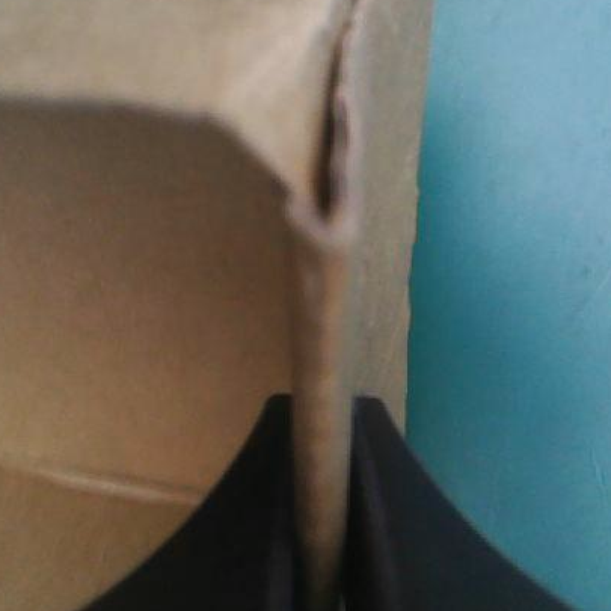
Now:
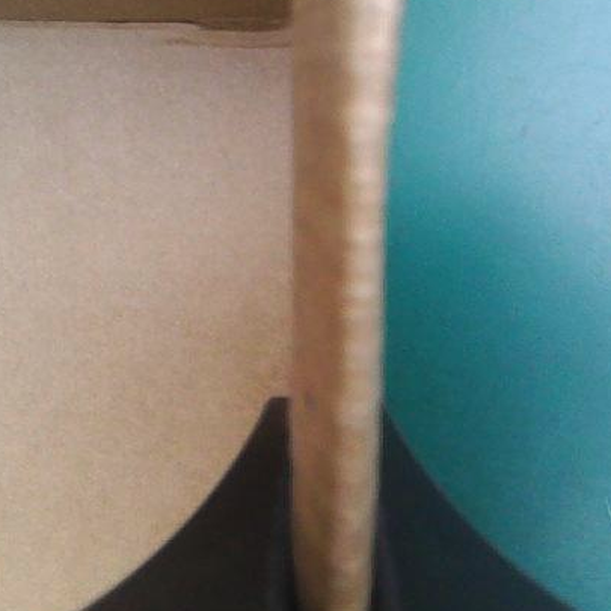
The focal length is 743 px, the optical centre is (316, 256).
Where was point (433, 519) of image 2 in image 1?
on the gripper
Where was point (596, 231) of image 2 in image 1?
[586, 105]
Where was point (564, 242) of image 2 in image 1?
[547, 120]
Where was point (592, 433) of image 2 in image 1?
[580, 353]
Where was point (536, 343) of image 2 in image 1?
[512, 248]
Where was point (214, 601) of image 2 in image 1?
on the gripper
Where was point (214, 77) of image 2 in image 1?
out of view
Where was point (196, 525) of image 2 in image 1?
on the gripper
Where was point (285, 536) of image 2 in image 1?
on the gripper
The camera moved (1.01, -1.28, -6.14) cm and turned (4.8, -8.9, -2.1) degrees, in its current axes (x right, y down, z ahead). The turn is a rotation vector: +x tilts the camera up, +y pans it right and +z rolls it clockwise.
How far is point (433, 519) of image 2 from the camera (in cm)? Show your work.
Match in image 1: it moves with the camera, so can't triangulate
Depth: about 8.3 cm
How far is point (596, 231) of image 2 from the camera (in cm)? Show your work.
Match in image 1: (586, 105)
Lens distortion: small
Without the rotation = (586, 105) rotated by (-4.8, 8.9, 2.1) degrees = (726, 173)
Shift in x = 726 - 596 = 130 px
Pixels from centre = 726 - 316 = 410 px
Depth = (focal length * move right - pixels from centre * move ahead) / shift = (743 * 1.01 - 410 * (-6.14)) / 130 = (750.43 - (-2517.4)) / 130 = 3267.83 / 130 = 25.1 cm
